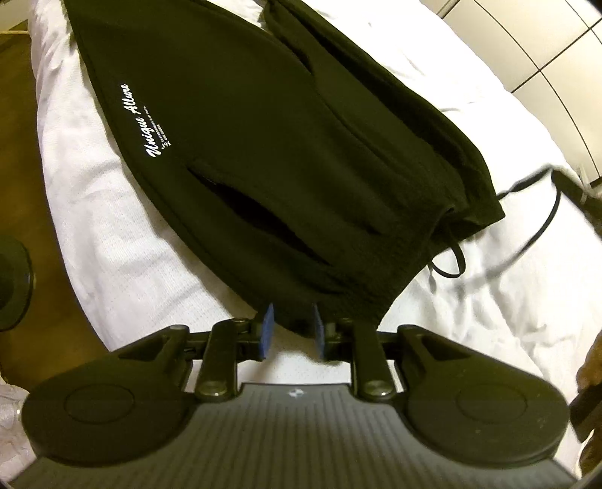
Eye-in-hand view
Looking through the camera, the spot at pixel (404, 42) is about 22.0 in away.
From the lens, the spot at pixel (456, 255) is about 13.4 in away.
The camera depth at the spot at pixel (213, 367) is 2.8 in.
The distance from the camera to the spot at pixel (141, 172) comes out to 8.3 in.
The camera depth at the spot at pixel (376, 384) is 2.5 in.
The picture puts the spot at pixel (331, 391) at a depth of 2.4 in.
